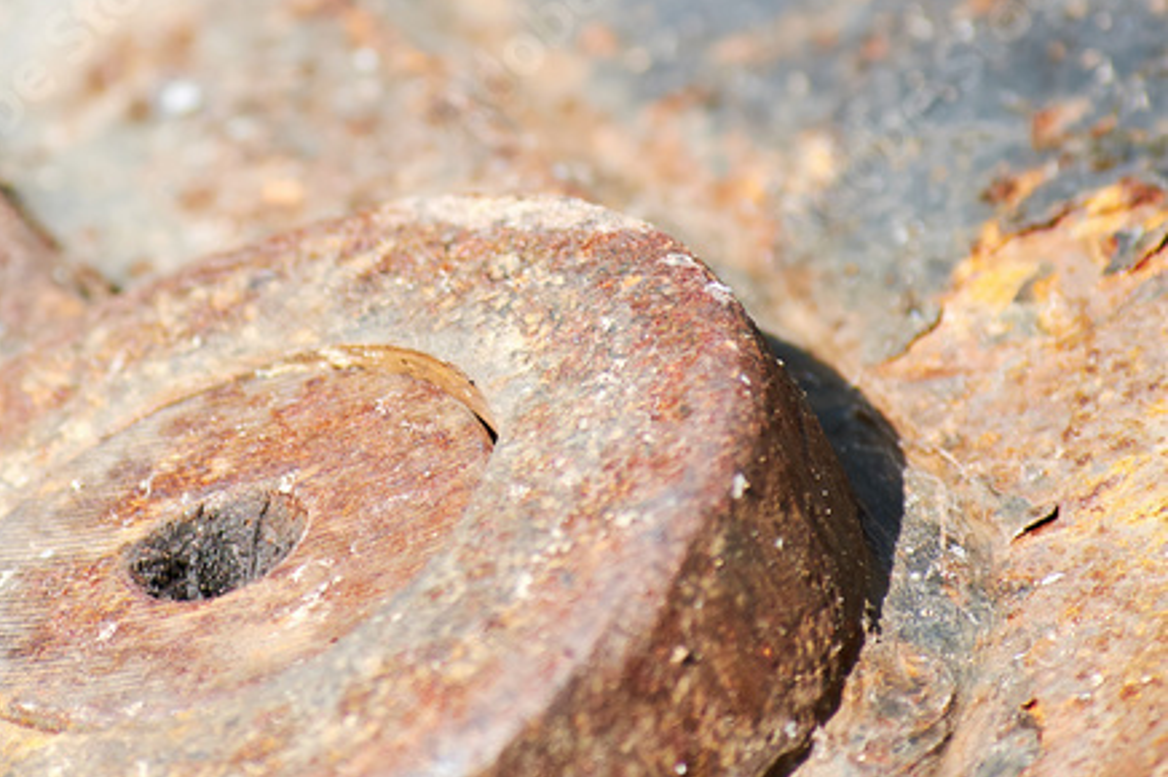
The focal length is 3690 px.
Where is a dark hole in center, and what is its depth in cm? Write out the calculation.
Pixel: (218, 545)
Endpoints: (132, 577), (304, 513)
Size in pixels = √((304 − 132)² + (577 − 513)²) = 184 px
Actual size ≈ 1.1 cm
Distance = focal length × actual size / size in pixels = 3690 × 1.1 / 184 = 22.1 cm
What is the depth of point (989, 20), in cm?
26.7
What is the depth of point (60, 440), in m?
0.234
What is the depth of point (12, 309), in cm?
27.0
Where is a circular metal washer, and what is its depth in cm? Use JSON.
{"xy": [266, 714], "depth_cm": 20.9}
